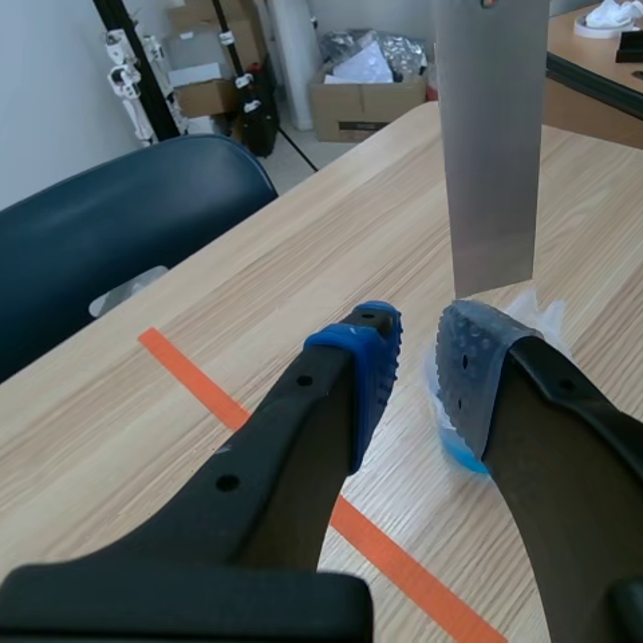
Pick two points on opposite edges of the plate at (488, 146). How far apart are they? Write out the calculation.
True size ≈ 4.6 cm
Edge pixels: (444, 148), (540, 148)
Apparent size = 540 - 444 = 96 px
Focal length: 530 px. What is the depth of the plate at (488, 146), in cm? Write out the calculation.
Depth = focal length · true size / apparent size = 530 · 4.6 / 96 = 25.4 cm
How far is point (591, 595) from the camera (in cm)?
9.0
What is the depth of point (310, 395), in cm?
9.7
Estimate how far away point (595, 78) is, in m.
0.738
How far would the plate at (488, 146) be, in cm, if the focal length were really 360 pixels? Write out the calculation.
Depth = focal length · true size / apparent size = 360 · 4.6 / 96 = 17.2 cm
